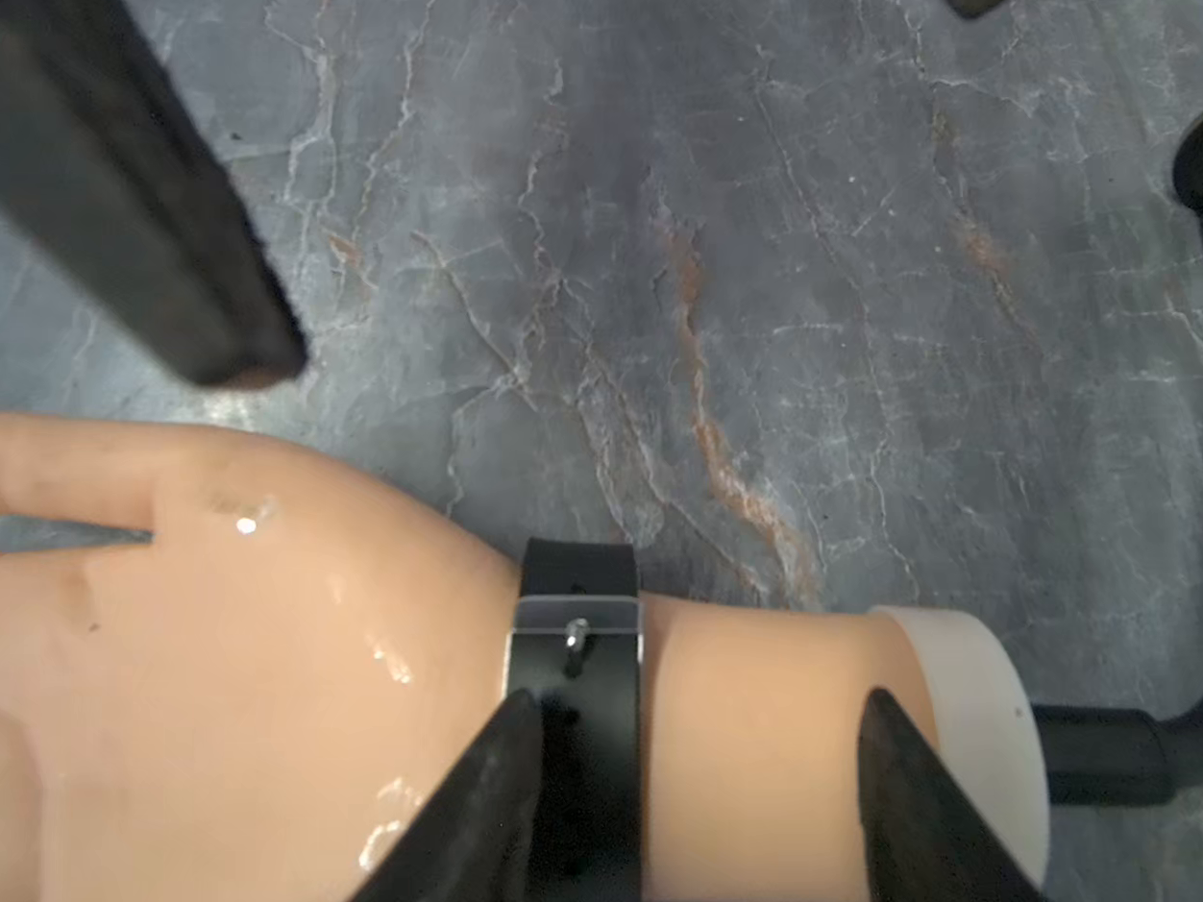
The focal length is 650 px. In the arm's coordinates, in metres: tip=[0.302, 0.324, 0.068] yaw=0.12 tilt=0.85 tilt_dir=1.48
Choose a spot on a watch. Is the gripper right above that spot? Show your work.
Watch: pixel (574, 651)
Where the gripper would land: (692, 732)
Error right in the image: about -0.018 m
Error up in the image: about 0.010 m
Image right, in the arm's axes = (cos(yaw), sin(yaw)) = (cos(0.12), sin(0.12)) = (0.993, 0.120)
Image up, in the arm's axes = (-sin(yaw), cos(yaw)) = (-0.120, 0.993)
Move = error right * image right + error up * image up = -0.018 * (0.993, 0.120) + 0.010 * (-0.120, 0.993) = (-0.019, 0.008) m
Target = tip + move = (0.302, 0.324) + (-0.019, 0.008) = (0.283, 0.332) m
Distance to move = sqrt((-0.019)^2 + 0.008^2) = 0.021 m
Lined up (within 0.02 m)? 0.021 >= 0.02, so no
